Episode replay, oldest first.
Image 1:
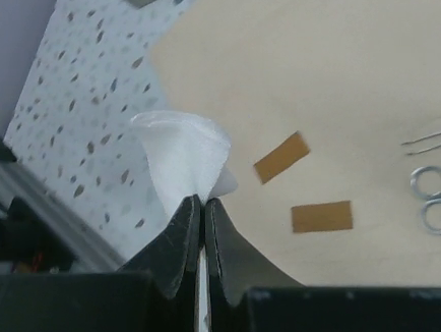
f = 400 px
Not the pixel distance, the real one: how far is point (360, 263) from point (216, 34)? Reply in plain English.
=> Straight-line distance, point (360, 263) to point (216, 34): 304 millimetres.
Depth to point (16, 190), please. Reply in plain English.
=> The distance between the lens and point (16, 190) is 690 millimetres.
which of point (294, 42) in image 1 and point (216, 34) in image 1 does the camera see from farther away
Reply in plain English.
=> For point (294, 42) in image 1 versus point (216, 34) in image 1, the deeper object is point (216, 34) in image 1.
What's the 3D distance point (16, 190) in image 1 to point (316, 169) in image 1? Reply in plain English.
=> The estimated distance from point (316, 169) in image 1 to point (16, 190) in image 1 is 547 millimetres.
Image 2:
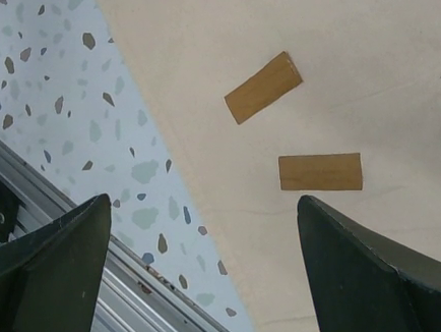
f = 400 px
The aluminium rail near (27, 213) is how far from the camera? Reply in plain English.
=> Looking through the camera, the aluminium rail near (27, 213) is about 472 millimetres away.
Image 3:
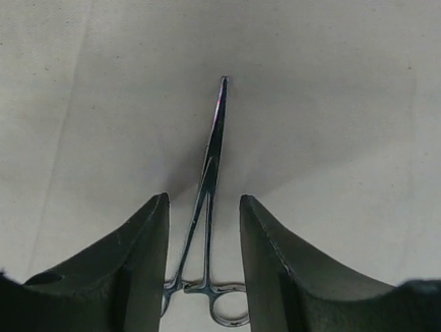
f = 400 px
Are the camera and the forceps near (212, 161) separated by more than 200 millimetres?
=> no
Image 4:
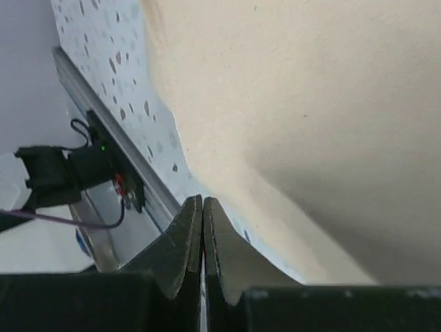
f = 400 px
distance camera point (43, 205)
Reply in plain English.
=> The camera's distance to point (43, 205) comes out to 549 millimetres.
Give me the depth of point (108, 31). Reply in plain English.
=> The photo places point (108, 31) at a depth of 452 millimetres.
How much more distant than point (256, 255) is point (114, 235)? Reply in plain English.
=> Behind point (256, 255), at a greater camera distance, sits point (114, 235), by 794 millimetres.
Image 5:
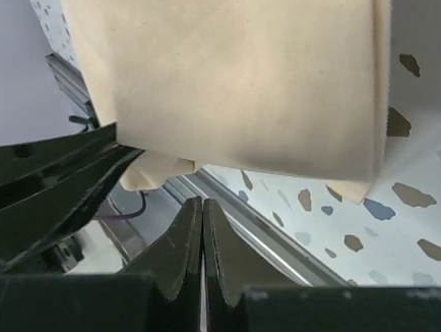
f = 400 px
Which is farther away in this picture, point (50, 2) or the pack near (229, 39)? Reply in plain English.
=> Out of point (50, 2) and the pack near (229, 39), the one further from the camera is point (50, 2).
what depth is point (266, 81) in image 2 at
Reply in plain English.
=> Point (266, 81) in image 2 has a depth from the camera of 284 millimetres.
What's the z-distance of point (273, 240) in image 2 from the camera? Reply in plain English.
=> The estimated depth of point (273, 240) in image 2 from the camera is 305 millimetres.
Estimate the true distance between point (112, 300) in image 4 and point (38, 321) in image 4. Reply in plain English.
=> The straight-line distance between point (112, 300) in image 4 and point (38, 321) in image 4 is 6 millimetres.
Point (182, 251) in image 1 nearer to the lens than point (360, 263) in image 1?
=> yes
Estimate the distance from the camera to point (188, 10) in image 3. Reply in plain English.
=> The camera is separated from point (188, 10) in image 3 by 115 millimetres.
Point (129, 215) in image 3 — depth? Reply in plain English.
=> Along the camera's viewing axis, point (129, 215) in image 3 is 158 millimetres out.
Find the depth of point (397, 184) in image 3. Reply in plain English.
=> The photo places point (397, 184) in image 3 at a depth of 159 millimetres.
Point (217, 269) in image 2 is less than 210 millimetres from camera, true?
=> no
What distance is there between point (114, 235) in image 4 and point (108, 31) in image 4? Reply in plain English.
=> The direct distance between point (114, 235) in image 4 and point (108, 31) in image 4 works out to 542 millimetres.
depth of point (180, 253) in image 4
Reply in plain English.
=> The distance from the camera to point (180, 253) in image 4 is 90 millimetres.
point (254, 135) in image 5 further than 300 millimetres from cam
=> no
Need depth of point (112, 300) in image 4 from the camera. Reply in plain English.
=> Seen from the camera, point (112, 300) in image 4 lies at a depth of 33 millimetres.
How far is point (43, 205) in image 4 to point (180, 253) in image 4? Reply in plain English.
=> Point (180, 253) in image 4 lies at a distance from point (43, 205) in image 4 of about 517 millimetres.
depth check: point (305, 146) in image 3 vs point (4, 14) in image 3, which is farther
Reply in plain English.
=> Of point (305, 146) in image 3 and point (4, 14) in image 3, the one sitting further away is point (305, 146) in image 3.
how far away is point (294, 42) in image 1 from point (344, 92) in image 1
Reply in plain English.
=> Taking depth into account, point (344, 92) in image 1 and point (294, 42) in image 1 are 81 millimetres apart.
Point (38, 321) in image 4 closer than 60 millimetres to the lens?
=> yes
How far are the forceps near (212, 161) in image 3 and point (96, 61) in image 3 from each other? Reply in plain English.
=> A straight line from the forceps near (212, 161) in image 3 to point (96, 61) in image 3 would be 52 millimetres long.
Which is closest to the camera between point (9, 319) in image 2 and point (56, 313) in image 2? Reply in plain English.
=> Comparing point (9, 319) in image 2 with point (56, 313) in image 2, the nearer to the camera is point (9, 319) in image 2.
